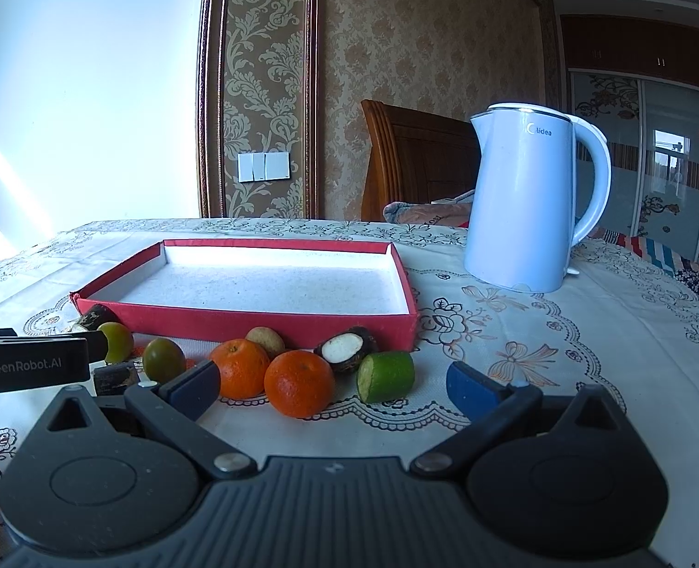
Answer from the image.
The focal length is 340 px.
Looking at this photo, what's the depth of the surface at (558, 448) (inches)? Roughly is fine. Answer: 2 in
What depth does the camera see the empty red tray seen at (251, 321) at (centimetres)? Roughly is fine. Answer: 25 cm
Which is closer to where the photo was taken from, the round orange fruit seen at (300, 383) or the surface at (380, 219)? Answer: the round orange fruit seen at (300, 383)
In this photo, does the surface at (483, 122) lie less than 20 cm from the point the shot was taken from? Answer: no
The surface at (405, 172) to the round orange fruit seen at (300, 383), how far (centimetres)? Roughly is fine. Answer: 120 cm
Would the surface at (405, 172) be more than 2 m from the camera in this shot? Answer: no
